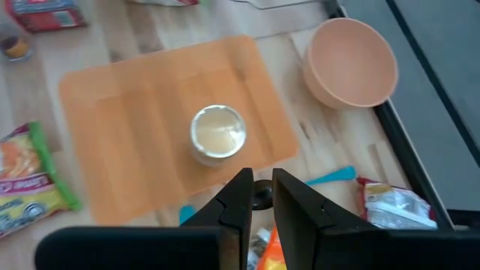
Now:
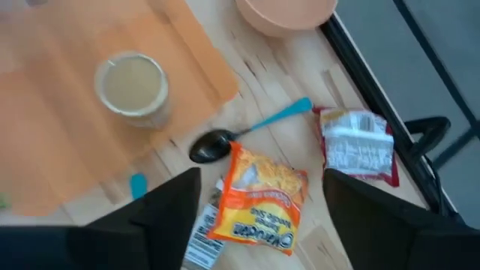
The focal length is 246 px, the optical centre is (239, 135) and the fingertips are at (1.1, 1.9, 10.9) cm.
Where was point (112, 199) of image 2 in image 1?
[161, 223]
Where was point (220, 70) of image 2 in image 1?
[282, 129]
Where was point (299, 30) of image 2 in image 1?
[355, 106]
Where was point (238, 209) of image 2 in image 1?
[279, 263]
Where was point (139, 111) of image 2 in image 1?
[218, 154]
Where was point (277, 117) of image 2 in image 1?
[323, 180]
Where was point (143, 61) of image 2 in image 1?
[229, 113]
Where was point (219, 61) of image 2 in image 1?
[284, 122]
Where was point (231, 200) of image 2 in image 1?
[274, 252]
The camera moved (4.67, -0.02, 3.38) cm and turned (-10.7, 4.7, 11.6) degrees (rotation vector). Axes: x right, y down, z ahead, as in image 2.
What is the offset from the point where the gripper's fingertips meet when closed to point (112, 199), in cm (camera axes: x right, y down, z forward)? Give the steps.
Same point in image 1: (161, 223)
Lens distortion: small
With the camera's turn undone = (161, 223) rotated by (10.7, -4.7, -11.6) degrees = (158, 191)
Disparity in x = 158 - 112 = 46 px
Pixels from centre = 158 - 239 = -81 px
Depth = (focal length * move right - pixels from centre * move ahead) / disparity = (246 * 4.67 - (-81) * 3.38) / 46 = (1148.82 - (-273.78)) / 46 = 1422.6 / 46 = 30.9 cm
Right of the camera ~ -16.2 cm
Down from the camera ~ 8.0 cm
From the fingertips = (right, down, depth) - fingertips = (-16.2, 8.0, 30.9) - (1.1, 1.9, 10.9) = (-17.3, 6.1, 20.0) cm
Between the fingers? no
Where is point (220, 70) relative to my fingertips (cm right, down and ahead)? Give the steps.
Same point in image 1: (282, 129)
Lens distortion: small
With the camera's turn undone = (282, 129) rotated by (10.7, -4.7, -11.6) degrees = (256, 76)
Disparity in x = 256 - 220 = 36 px
Pixels from centre = 256 - 239 = 17 px
Depth = (focal length * move right - pixels from centre * move ahead) / disparity = (246 * 4.67 - 17 * 3.38) / 36 = (1148.82 - 57.46) / 36 = 1091.36 / 36 = 30.3 cm
Right of the camera = (x - centre x) * depth / focal length = (220 - 239) * 30.3 / 246 = -2.3 cm
Down from the camera = (y - centre y) * depth / focal length = (70 - 135) * 30.3 / 246 = -8.0 cm
From the fingertips = (right, down, depth) - fingertips = (-2.3, -8.0, 30.3) - (1.1, 1.9, 10.9) = (-3.4, -9.9, 19.4) cm
Between the fingers? no
